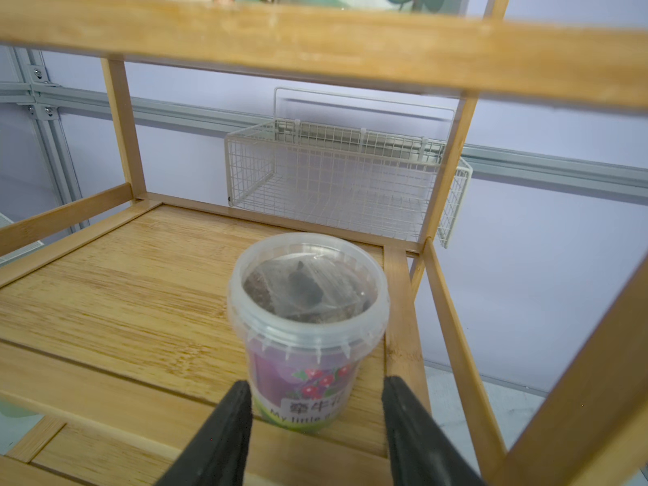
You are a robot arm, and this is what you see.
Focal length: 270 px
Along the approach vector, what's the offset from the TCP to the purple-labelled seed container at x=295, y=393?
6 mm
